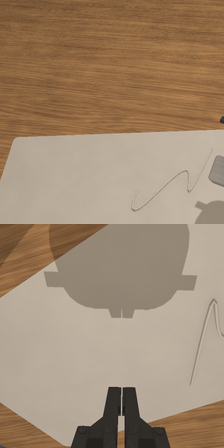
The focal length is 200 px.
> How much distance separates the camera from pixel (96, 268)? (in inches)
6.8 inches.
> What is the distance between the camera and pixel (110, 289)? (in inches)
7.2 inches.
> Pixel (100, 248) and pixel (152, 439): distance? (in inches)
5.7 inches.
> I need the actual distance from pixel (172, 399) to pixel (123, 444), not the on-screen one. (in inches)
5.6 inches.
> Which is further into the scene, pixel (172, 399) or pixel (152, 439)?
Pixel (172, 399).
